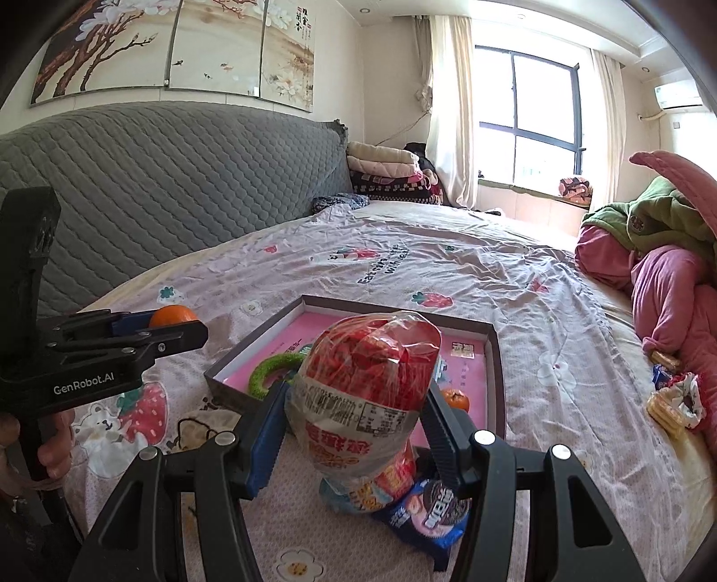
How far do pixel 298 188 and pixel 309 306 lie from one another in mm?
1052

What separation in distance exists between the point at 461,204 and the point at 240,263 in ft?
7.506

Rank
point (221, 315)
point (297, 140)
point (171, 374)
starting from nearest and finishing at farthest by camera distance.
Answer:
point (171, 374) < point (221, 315) < point (297, 140)

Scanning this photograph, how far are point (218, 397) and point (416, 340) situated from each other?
25.3 centimetres

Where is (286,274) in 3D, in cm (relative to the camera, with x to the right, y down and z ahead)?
(-15.0, -8.4, 57.6)

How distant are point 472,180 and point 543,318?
234.7 cm

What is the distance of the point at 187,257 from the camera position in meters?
0.718

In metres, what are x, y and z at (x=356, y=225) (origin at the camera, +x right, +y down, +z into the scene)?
(0.004, -0.316, 0.953)

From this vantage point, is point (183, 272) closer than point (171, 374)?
No

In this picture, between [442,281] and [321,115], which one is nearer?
[442,281]

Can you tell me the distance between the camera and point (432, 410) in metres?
0.095

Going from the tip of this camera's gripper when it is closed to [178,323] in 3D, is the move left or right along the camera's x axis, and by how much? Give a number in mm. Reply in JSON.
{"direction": "left", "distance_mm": 116}

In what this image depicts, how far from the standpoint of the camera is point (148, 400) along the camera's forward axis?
24.2cm

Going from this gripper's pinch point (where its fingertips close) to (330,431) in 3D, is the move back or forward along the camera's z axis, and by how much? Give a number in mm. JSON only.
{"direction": "back", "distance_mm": 40}

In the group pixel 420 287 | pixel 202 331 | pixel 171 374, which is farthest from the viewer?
pixel 420 287

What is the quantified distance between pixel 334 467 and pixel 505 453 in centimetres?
6.2

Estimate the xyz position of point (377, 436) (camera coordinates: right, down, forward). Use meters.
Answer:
(0.008, 0.043, 0.090)

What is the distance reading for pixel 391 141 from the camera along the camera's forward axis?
2402 millimetres

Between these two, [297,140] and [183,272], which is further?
[297,140]

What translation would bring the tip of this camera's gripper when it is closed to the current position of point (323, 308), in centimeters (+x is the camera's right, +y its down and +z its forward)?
(-5.3, -4.5, 31.5)

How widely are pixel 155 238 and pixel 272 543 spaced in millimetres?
824

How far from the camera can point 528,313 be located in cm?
43.9

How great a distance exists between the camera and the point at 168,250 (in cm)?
68.5

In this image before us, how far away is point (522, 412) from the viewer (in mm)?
247

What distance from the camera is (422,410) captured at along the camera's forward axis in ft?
0.343

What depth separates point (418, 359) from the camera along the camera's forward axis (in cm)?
10.0

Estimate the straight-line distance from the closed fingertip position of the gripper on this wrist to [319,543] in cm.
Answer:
13.3
